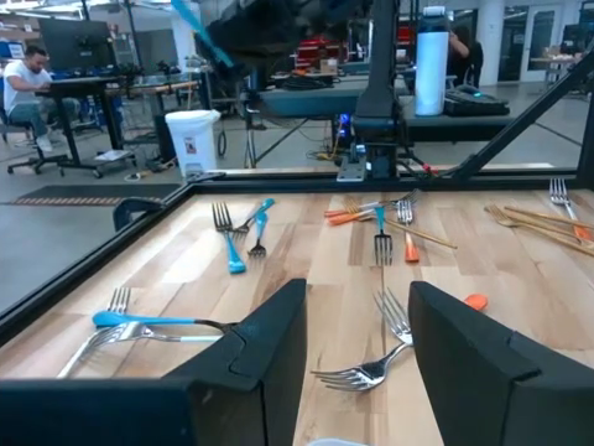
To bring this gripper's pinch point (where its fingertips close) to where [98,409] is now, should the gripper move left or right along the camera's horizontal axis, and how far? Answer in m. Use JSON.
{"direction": "left", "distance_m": 0.035}

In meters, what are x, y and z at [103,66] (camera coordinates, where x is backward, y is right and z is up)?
(-3.946, -1.843, 1.496)

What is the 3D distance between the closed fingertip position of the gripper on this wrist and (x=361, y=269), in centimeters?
37.3

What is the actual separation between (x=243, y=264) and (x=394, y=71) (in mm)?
428

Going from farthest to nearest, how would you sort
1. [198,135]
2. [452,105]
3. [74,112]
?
[74,112] → [198,135] → [452,105]

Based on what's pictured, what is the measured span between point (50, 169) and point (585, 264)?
530.3cm

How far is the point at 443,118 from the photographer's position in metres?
1.064

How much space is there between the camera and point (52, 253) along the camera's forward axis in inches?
104.83

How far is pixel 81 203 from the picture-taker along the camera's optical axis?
3541mm

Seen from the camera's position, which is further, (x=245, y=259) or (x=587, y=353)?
(x=245, y=259)

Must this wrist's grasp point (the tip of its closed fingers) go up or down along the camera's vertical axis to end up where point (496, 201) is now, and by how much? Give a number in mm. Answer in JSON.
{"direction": "up", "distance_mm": 56}

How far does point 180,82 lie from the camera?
15.330 ft

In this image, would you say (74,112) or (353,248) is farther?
(74,112)

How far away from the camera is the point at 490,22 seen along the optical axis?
3.936 meters

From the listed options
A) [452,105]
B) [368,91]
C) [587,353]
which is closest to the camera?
[587,353]

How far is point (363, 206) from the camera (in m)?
0.666

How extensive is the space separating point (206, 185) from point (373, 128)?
0.338 metres

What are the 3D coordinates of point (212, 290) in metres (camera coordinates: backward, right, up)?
(-0.458, -0.095, -0.076)

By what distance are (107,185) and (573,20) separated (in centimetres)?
491.1

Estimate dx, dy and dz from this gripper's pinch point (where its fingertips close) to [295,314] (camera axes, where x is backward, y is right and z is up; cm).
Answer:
(2.5, -1.8, 0.1)

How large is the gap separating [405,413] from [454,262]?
9.45 inches

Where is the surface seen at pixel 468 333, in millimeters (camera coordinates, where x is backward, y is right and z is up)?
(-72, 32, -21)

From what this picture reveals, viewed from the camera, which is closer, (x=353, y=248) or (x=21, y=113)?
(x=353, y=248)

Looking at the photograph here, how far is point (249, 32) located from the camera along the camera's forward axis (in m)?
0.348

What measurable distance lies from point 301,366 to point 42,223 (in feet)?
11.922

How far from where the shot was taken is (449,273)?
1.471 ft

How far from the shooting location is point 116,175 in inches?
167.77
